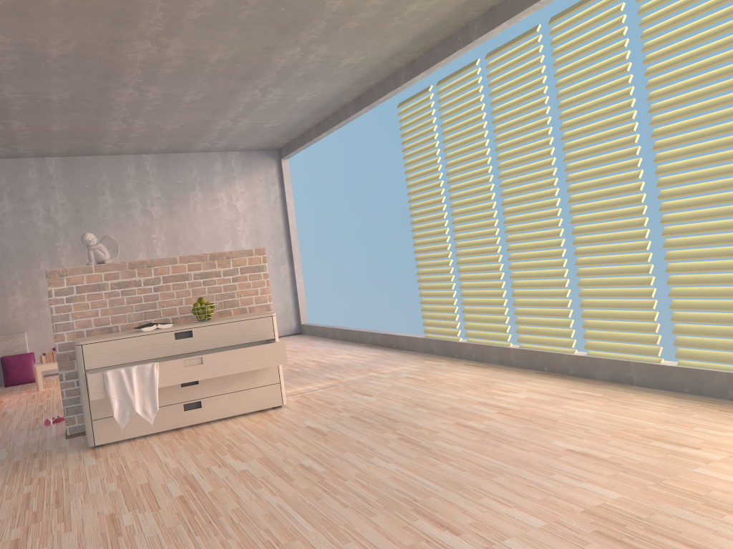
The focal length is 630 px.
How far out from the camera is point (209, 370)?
3.67m

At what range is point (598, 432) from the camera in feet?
9.22

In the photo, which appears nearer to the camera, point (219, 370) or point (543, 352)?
point (219, 370)

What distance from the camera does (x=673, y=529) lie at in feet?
6.05

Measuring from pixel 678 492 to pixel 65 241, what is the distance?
22.8 ft

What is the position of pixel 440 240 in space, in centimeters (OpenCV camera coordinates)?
(61, -28, 523)

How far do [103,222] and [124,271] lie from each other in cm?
372

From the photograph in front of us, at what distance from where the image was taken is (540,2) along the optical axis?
3.91m

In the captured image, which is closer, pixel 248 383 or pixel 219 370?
pixel 219 370

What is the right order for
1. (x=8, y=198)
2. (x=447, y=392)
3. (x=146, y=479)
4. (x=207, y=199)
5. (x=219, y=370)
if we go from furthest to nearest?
(x=207, y=199)
(x=8, y=198)
(x=447, y=392)
(x=219, y=370)
(x=146, y=479)

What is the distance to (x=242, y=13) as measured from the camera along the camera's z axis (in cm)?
389

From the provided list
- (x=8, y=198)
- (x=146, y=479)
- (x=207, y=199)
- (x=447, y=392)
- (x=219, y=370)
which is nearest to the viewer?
(x=146, y=479)

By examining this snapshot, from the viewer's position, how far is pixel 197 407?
3.87m

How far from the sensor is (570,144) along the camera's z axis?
384 centimetres

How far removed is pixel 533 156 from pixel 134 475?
2999 millimetres

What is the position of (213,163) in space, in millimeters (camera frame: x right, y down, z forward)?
(-1938, -1411, 8049)

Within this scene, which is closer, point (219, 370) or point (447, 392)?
point (219, 370)

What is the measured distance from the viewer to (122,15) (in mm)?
3703

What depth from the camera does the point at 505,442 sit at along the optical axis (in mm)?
2838

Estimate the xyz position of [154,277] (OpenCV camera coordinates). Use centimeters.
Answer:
(-140, 2, 419)

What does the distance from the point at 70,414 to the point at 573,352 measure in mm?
3177

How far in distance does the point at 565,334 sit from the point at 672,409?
1087 mm

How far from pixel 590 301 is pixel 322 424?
69.7 inches
